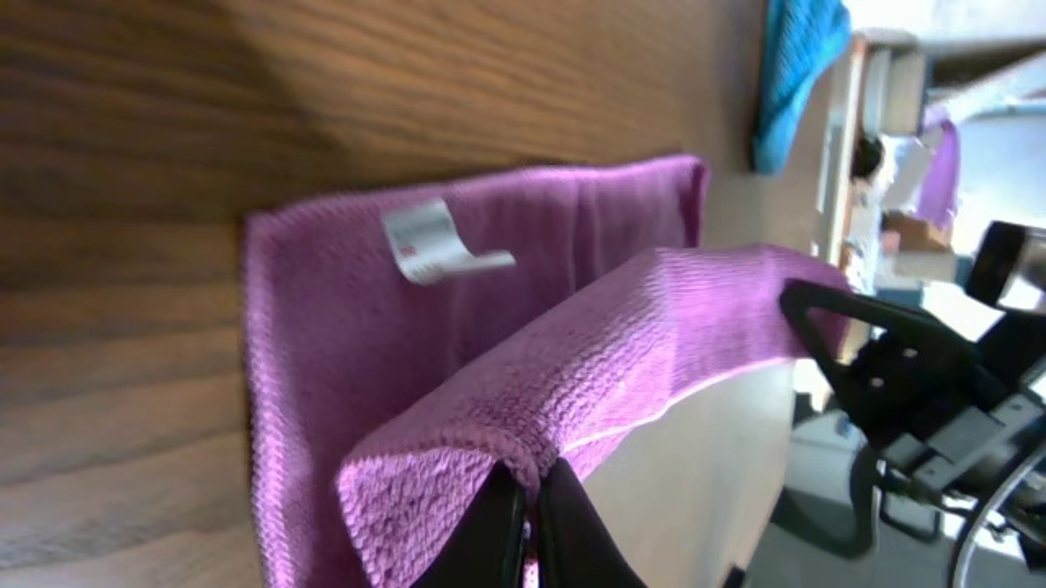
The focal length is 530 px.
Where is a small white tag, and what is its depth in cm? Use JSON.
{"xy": [430, 252], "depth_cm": 16.0}
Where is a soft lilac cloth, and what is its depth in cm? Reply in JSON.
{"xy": [357, 399], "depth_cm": 14.4}
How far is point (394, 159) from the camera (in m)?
0.15
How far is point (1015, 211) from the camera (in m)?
2.41
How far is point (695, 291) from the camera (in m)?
0.24
